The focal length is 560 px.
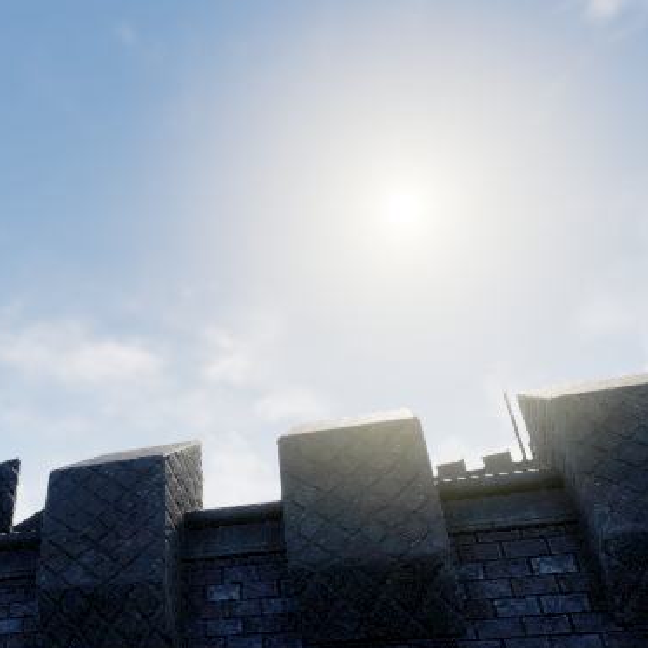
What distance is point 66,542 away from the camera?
519cm

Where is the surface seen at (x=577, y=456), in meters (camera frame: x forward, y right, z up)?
(5.06, 2.05, -1.13)

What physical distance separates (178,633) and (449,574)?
2538 mm

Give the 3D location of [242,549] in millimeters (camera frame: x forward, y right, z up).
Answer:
(5391, -843, -2262)

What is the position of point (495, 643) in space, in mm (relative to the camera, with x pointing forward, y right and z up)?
(4894, 1378, -2696)

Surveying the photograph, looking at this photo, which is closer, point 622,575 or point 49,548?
point 622,575

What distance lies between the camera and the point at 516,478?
5525 mm

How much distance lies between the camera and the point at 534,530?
17.3 feet

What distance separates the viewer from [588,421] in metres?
5.19

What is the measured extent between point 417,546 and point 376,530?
0.35m

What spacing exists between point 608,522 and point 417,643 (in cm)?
186

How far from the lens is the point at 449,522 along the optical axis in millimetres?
5322

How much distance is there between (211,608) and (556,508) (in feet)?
10.9

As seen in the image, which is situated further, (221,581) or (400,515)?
(221,581)

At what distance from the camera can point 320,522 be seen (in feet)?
16.4

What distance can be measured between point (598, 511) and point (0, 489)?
6336 mm

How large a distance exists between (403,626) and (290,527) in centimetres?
120

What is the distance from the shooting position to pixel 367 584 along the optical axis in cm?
481

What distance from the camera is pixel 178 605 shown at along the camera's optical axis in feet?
16.9

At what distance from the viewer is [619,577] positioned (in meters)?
4.71

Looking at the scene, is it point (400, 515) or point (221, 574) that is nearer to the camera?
point (400, 515)
